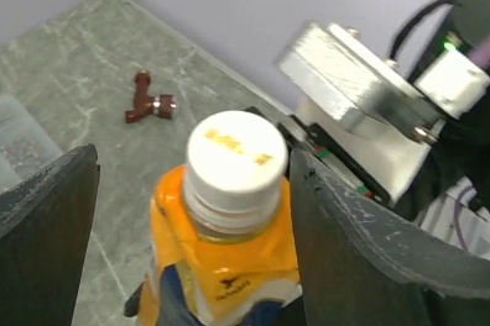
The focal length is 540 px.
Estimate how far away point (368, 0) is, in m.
0.815
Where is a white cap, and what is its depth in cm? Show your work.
Pixel: (236, 143)
Opposite edges: (221, 231), (245, 113)
Span in the image = √((245 - 221)² + (231 - 113)²) = 120 px
Real span ≈ 3.7 cm
Depth = focal length · real span / span in the image = 540 · 3.7 / 120 = 16.6 cm
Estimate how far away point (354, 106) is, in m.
0.191
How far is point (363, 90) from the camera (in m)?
0.191
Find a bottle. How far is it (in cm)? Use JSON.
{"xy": [222, 282], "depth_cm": 16.9}
